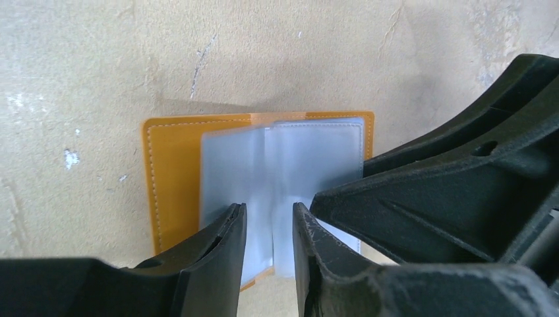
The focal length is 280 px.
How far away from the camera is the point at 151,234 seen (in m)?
0.151

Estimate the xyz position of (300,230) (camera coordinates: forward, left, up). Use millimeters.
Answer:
(105, -6, -25)

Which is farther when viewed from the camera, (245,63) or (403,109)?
(403,109)

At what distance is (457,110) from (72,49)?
29.6 centimetres

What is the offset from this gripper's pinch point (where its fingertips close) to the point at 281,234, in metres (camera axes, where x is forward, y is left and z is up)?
(0.029, -0.006, -0.020)

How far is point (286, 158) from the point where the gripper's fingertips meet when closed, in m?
0.035

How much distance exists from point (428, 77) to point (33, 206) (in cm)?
27.6

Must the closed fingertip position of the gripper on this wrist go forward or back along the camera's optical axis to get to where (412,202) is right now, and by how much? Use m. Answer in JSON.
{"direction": "back", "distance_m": 0.022}

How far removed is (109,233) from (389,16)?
22.7cm

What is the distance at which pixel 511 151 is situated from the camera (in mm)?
99

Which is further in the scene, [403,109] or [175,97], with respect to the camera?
[403,109]

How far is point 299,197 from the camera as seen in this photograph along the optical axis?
17.1 centimetres

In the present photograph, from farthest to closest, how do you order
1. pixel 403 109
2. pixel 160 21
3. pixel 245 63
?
1. pixel 403 109
2. pixel 245 63
3. pixel 160 21

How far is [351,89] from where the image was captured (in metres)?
0.200

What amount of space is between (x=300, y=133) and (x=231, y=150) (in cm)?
4.1

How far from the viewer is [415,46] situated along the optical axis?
0.225 metres

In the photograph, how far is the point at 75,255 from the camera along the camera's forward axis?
135mm

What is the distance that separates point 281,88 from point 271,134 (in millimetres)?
30

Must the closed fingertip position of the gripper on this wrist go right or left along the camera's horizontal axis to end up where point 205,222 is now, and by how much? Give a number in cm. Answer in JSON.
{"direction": "left", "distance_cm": 3.3}

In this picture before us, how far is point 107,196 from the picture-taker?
0.137 meters

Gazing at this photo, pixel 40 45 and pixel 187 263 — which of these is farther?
pixel 40 45

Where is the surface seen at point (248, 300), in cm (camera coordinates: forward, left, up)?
(18.8, 2.4, -9.3)

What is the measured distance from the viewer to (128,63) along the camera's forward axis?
0.132 meters

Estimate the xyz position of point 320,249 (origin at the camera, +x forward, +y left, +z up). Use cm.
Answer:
(8.4, -1.1, -2.6)

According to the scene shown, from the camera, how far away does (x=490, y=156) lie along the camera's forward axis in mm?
104

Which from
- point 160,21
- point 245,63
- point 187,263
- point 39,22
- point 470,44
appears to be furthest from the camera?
point 470,44

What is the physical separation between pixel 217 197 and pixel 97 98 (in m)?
0.073
